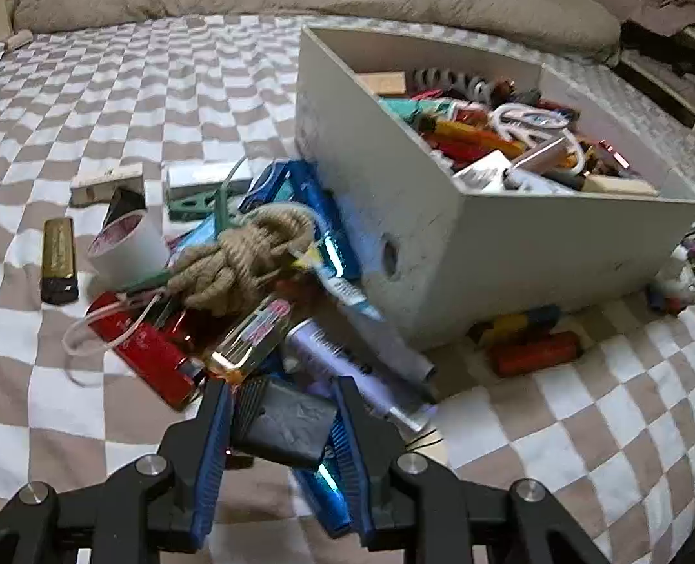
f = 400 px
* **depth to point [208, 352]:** 0.170 m
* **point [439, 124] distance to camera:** 0.228 m
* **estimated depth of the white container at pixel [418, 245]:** 0.183 m
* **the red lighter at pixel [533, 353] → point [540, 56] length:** 1.146 m
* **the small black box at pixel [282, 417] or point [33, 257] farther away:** point [33, 257]
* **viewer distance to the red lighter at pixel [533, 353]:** 0.229 m
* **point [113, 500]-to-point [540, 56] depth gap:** 0.912 m
